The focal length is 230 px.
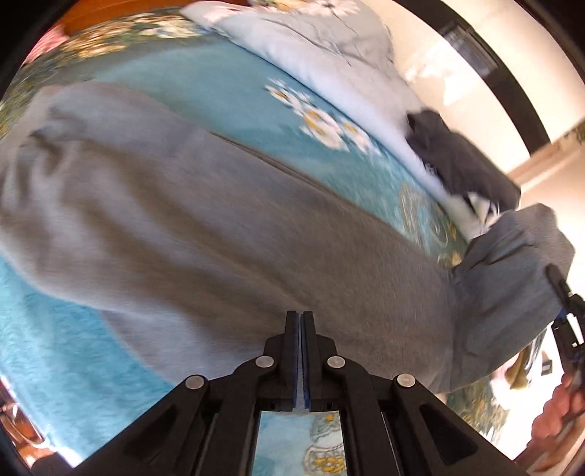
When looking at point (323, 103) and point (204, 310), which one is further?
point (323, 103)

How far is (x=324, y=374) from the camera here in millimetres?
74

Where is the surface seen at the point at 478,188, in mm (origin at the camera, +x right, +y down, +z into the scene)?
(357, -134, 318)

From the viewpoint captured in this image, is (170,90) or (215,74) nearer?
(170,90)

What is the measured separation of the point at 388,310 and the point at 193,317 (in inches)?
6.85

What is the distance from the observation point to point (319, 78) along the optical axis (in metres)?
0.322

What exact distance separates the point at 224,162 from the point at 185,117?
10.1 cm

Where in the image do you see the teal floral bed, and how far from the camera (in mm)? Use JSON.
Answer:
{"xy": [219, 92], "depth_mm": 231}

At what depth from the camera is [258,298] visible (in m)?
0.141

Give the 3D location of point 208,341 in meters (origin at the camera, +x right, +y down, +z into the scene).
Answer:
(-0.051, 0.049, 0.116)

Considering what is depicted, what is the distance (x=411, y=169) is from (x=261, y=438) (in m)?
0.465

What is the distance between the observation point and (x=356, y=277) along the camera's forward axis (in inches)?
7.70

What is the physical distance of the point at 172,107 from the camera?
185 millimetres

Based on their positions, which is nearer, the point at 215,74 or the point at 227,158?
the point at 227,158

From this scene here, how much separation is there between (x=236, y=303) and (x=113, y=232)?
90 mm

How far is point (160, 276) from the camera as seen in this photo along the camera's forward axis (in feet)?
0.367

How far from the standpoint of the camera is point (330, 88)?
12.94 inches

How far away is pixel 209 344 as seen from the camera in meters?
0.117
